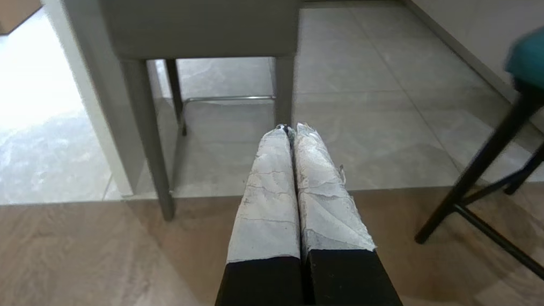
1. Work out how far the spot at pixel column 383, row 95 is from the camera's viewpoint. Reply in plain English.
From the lens, the spot at pixel column 383, row 95 is about 64.5 inches away.
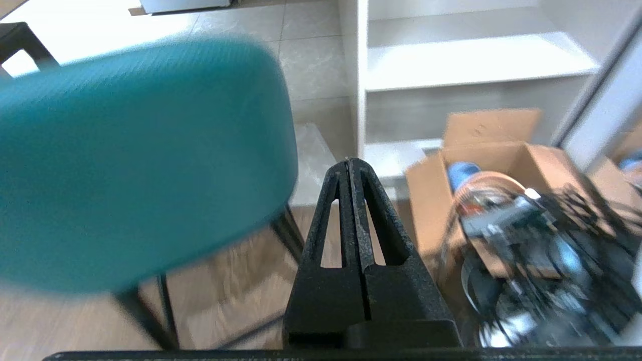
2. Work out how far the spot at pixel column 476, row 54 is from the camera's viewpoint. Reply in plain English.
From the lens, the spot at pixel column 476, row 54 is about 32.8 inches away.
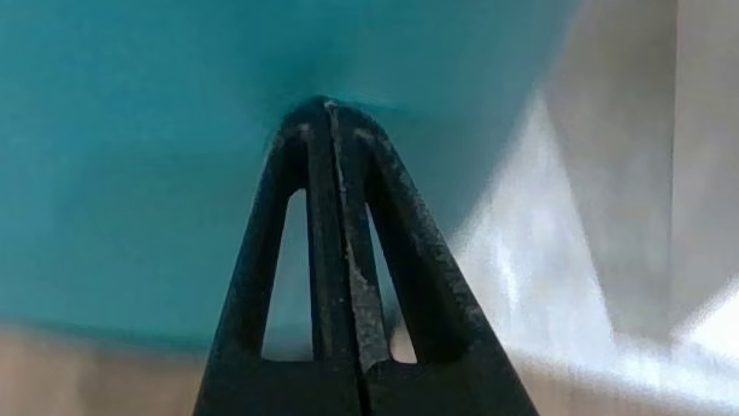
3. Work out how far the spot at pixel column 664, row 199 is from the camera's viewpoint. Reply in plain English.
From the lens, the spot at pixel column 664, row 199 is about 39.0 inches away.
